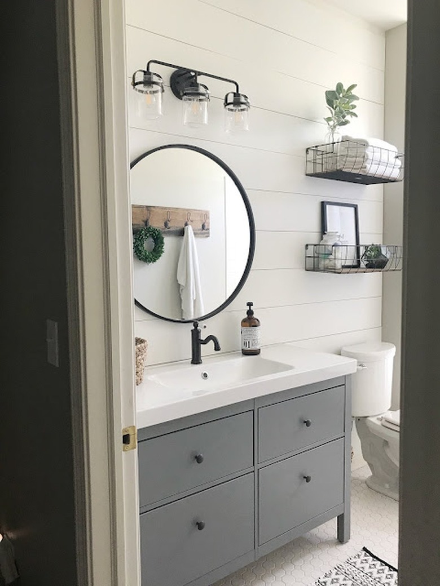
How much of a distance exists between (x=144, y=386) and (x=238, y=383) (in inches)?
13.6

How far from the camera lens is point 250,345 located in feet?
7.78

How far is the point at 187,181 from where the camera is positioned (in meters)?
2.26

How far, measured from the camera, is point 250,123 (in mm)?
2453

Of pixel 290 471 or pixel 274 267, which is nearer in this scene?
pixel 290 471

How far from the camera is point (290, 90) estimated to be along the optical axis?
8.56ft

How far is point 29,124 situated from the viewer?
136cm

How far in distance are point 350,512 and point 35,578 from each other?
4.88ft

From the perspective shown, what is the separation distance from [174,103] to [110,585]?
1.80m

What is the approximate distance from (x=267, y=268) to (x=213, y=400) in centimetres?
96

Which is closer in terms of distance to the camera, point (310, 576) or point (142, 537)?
point (142, 537)

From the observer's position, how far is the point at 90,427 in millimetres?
1125

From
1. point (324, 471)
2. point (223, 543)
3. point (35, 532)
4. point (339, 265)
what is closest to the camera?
point (35, 532)

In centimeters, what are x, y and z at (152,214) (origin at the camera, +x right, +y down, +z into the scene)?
(-29, -33, 217)

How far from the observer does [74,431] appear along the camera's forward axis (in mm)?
1168

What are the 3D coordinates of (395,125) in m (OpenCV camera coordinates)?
(1.05, -1.01, 3.07)

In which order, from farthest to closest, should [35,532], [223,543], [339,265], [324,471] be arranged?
[339,265]
[324,471]
[223,543]
[35,532]

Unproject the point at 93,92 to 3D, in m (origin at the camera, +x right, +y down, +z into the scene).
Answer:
(-0.26, -0.42, 1.06)

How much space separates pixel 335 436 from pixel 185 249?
108 cm

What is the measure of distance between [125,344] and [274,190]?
63.7 inches

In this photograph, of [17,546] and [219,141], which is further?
[219,141]

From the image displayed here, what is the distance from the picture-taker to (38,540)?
4.91 feet

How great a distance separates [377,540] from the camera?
7.94 feet
